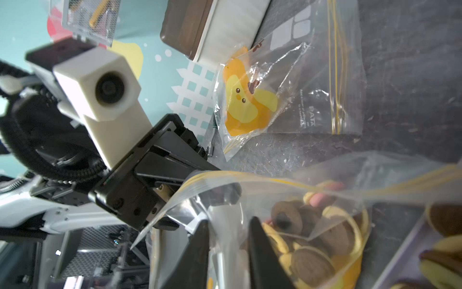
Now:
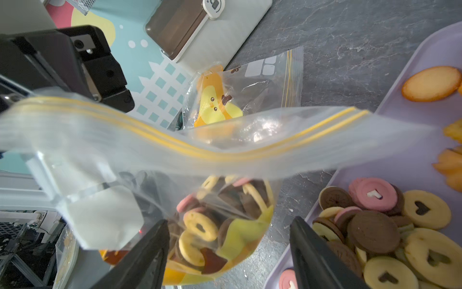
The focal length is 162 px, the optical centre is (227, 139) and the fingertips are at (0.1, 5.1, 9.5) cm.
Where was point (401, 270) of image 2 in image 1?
out of view
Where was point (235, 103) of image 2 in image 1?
[266, 87]
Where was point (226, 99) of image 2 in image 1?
[253, 86]
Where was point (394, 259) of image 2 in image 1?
out of view
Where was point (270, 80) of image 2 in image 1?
[307, 42]
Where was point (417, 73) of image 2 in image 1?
out of view
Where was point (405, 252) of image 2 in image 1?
out of view
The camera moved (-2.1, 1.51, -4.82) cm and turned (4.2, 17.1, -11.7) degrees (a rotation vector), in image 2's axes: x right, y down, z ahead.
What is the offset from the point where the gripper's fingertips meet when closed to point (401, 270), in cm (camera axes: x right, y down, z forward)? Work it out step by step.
Match in image 1: out of view, so can't triangulate
Estimated depth ≈ 11.6 cm
Right of the camera ≈ 12.5 cm
Down from the camera ≈ 8.7 cm
Offset = (right, down, depth) - fingertips = (12.5, 8.7, 11.6) - (0.1, 5.1, 9.5) = (12.4, 3.6, 2.1) cm
Would the fingertips close on that exact spot? no
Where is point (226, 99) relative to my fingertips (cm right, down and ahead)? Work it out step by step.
Match in image 1: (253, 86)
Lens distortion: small
With the camera's turn undone = (253, 86) rotated by (-4.2, -17.1, 11.7) degrees = (213, 101)
Disparity in x = 213 - 226 = -13 px
Pixels from centre = 213 - 227 = -14 px
Depth = (focal length · move right - pixels from centre · move ahead) / disparity = (162 · (-2.1) - (-14) · (-4.82)) / (-13) = (-340.2 - 67.48) / (-13) = -407.68 / (-13) = 31.4 cm
Right of the camera ≈ 0.0 cm
Down from the camera ≈ -7.3 cm
Offset = (right, down, depth) - fingertips = (0.0, -7.3, 31.4) - (0.1, 5.1, 9.5) = (-0.1, -12.4, 21.9) cm
Would the fingertips close on that exact spot? no
